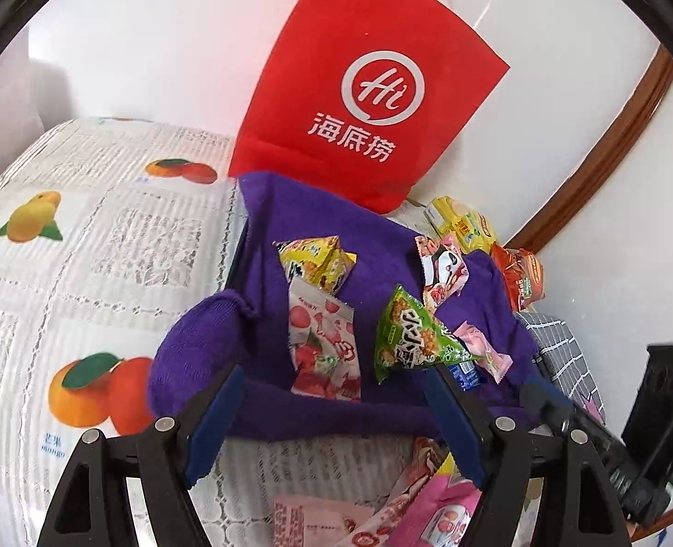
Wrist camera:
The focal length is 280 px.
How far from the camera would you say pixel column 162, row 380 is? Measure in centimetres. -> ~11 cm
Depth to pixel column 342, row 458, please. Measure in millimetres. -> ~146 mm
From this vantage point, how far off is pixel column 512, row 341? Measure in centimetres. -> ~28 cm
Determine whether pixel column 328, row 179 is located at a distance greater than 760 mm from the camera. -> no
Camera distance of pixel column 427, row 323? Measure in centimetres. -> ~19 cm
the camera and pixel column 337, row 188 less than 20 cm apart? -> no
